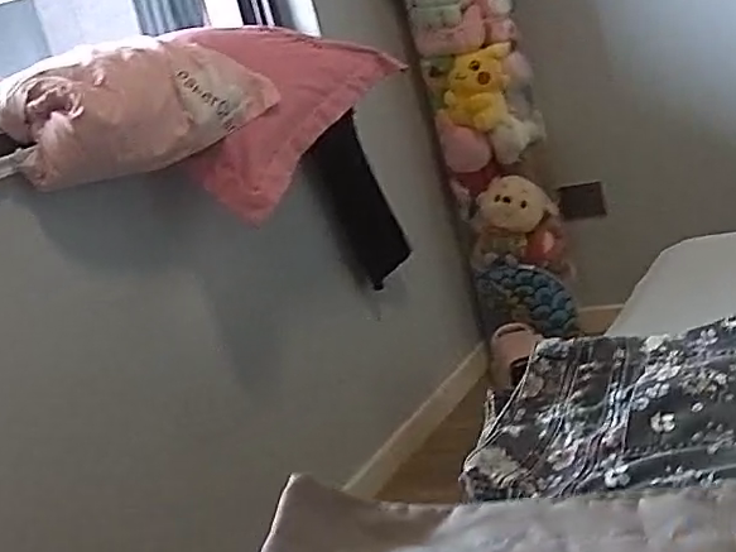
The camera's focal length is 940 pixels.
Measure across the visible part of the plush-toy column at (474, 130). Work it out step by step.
Actual size ≈ 26.2 cm
Edge pixels: (437, 141), (539, 112)
Size in the image = √((539 − 437)² + (141 − 112)²) = 106 px
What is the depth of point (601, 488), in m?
0.561
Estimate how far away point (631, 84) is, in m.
2.222
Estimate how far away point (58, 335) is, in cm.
130.1
